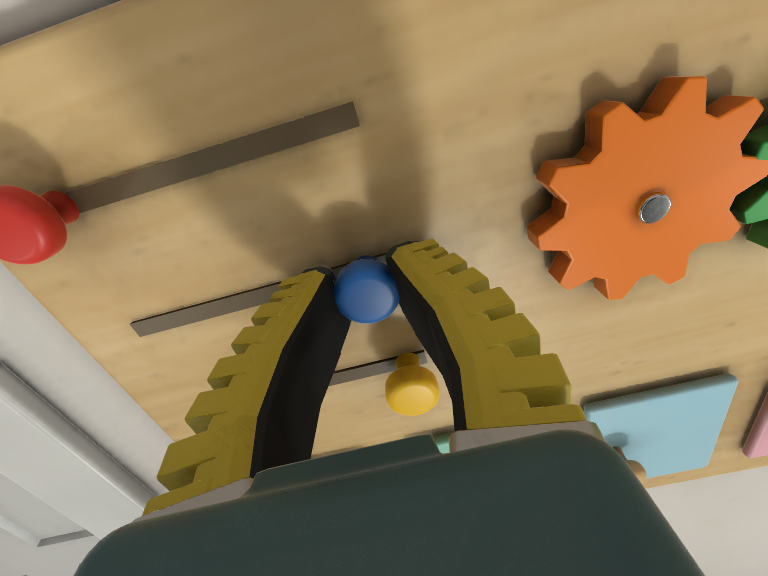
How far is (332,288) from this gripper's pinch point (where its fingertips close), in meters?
0.015

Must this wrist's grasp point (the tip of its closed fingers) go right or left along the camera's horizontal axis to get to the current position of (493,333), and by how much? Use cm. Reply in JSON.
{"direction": "right", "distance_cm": 3.1}

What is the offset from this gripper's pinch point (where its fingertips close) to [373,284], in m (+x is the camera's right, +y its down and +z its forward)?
(0.003, -0.003, -0.011)

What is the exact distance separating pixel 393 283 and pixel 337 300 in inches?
0.88

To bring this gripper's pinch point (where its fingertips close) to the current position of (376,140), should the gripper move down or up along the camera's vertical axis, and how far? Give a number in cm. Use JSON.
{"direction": "up", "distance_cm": 5.6}

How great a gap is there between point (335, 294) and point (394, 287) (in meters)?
0.023

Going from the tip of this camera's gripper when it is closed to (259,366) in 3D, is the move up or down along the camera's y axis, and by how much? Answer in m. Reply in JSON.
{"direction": "down", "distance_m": 0.020}

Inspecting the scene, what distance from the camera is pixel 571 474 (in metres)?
0.041

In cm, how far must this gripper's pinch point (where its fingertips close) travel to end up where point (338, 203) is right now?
3.8

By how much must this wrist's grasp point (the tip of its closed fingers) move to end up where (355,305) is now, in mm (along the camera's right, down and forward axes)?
(-4, 5, -6)

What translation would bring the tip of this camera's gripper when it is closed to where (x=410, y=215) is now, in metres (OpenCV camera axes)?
(0.018, -0.032, 0.005)

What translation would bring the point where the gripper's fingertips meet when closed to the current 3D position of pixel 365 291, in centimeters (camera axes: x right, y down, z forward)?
(0.0, 0.0, -0.9)

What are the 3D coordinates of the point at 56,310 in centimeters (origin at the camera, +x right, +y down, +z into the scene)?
(-15.1, 1.0, 16.1)

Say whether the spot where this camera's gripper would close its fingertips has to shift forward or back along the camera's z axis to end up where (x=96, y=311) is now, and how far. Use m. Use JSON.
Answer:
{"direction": "forward", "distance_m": 0.022}

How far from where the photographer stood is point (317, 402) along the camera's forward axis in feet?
0.363

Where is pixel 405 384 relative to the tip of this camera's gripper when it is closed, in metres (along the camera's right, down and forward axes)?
(0.016, 0.042, 0.018)

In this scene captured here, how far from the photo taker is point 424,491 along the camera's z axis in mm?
44

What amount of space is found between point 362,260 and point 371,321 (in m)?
0.025

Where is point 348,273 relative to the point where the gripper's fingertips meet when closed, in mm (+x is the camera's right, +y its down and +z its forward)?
(-7, -7, -11)

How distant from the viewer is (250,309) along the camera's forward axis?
0.544ft
